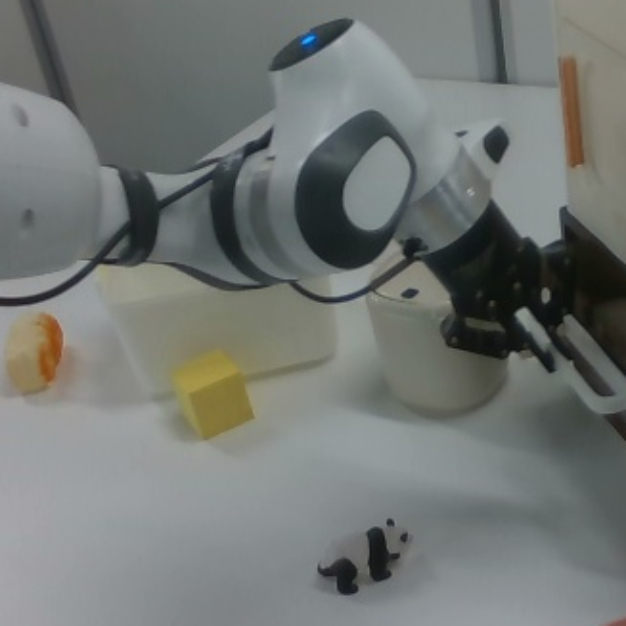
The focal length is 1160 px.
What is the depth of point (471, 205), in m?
0.869
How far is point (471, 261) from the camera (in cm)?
89.3
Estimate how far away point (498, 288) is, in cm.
94.3
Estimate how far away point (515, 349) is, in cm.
98.5
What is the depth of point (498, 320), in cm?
95.3
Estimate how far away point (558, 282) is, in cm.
95.8
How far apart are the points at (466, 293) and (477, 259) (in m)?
0.035
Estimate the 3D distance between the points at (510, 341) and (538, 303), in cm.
4.7
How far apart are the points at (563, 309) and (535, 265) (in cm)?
5.2
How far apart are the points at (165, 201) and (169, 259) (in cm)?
4.1
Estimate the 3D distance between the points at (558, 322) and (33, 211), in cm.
49.0
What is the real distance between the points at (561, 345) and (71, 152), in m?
0.486
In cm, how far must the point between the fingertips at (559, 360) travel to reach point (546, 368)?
1.9
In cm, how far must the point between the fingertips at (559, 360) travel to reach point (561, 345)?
2.6
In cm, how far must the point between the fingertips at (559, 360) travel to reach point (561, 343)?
2.8
